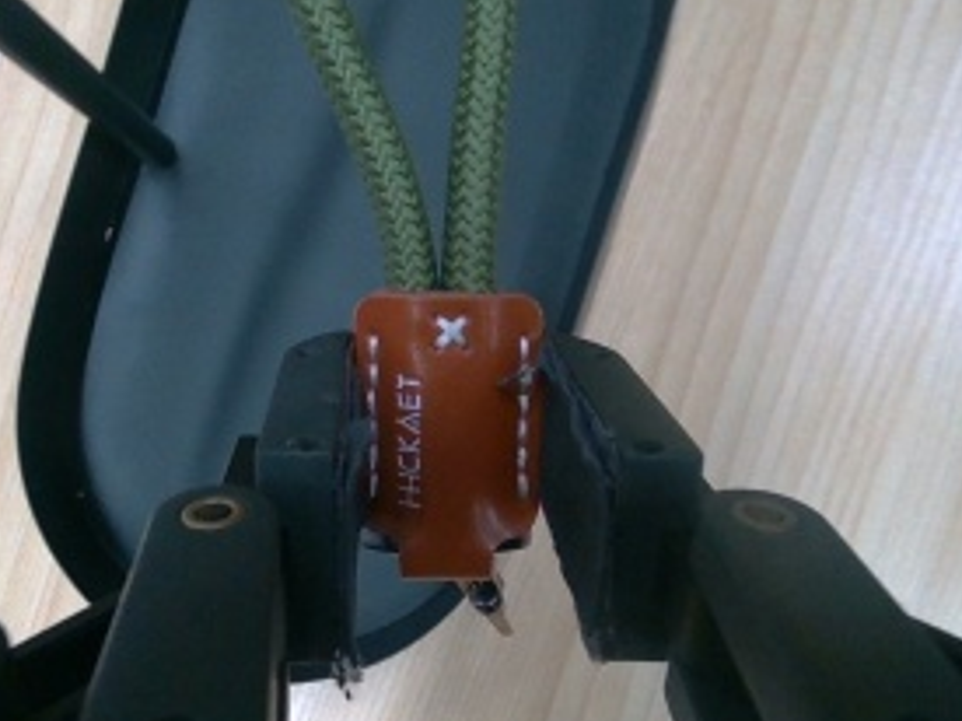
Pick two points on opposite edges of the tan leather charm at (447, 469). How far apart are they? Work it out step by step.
Actual span ~ 3.9 cm
Edges: (447, 295), (447, 579)
Apparent span = 579 - 295 = 284 px
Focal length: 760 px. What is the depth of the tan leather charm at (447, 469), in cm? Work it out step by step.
Depth = focal length * actual span / apparent span = 760 * 3.9 / 284 = 10.4 cm
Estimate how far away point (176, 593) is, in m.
0.07
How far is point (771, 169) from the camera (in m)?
0.24
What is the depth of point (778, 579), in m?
0.07
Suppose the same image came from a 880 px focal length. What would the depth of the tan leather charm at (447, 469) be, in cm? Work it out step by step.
Depth = focal length * actual span / apparent span = 880 * 3.9 / 284 = 12.1 cm
